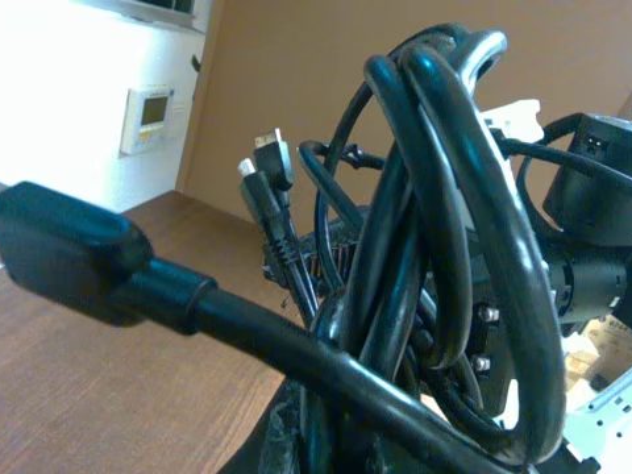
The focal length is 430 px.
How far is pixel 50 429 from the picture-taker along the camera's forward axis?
46.4 cm

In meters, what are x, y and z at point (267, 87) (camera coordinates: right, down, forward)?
(-0.104, -0.330, 0.951)

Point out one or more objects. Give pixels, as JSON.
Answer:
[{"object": "USB plug", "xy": [40, 237]}, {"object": "cables", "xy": [448, 237]}]

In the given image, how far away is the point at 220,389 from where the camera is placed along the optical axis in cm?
57.9

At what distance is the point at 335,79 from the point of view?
90.7 cm

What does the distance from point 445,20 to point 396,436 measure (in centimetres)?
90.7

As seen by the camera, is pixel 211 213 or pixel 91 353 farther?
pixel 211 213

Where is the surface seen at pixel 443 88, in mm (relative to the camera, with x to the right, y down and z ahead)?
(21, -25, 70)

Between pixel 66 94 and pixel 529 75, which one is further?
pixel 529 75

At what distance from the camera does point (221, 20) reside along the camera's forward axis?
932 mm

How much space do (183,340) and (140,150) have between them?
0.412 meters

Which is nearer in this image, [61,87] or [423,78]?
[423,78]

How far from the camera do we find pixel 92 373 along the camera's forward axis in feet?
1.775

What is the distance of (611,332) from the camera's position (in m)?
2.224

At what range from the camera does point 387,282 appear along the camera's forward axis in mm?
80

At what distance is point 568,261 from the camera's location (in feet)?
0.784

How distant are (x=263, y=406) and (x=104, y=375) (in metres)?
0.202

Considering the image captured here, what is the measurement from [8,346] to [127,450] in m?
0.208
